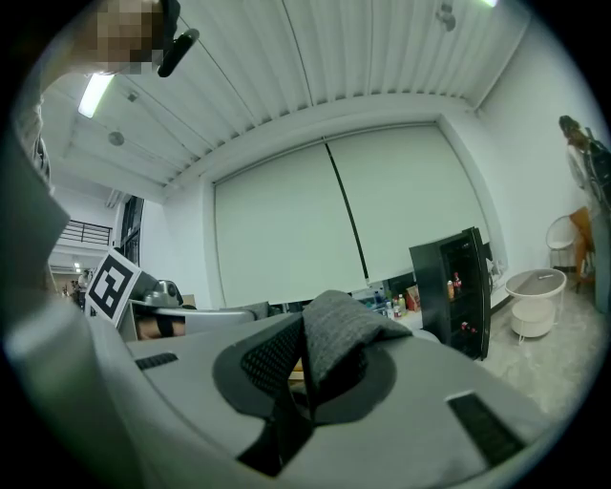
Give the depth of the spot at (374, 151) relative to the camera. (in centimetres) 144.7 cm.
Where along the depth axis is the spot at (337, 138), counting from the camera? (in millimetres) Estimated at 1550 mm.
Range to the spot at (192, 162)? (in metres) 1.691 m or so.
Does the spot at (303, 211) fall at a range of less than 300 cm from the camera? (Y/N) Y
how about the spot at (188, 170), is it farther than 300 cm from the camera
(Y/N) N
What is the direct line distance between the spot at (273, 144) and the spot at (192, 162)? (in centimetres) Somewhere around 133.6 cm.
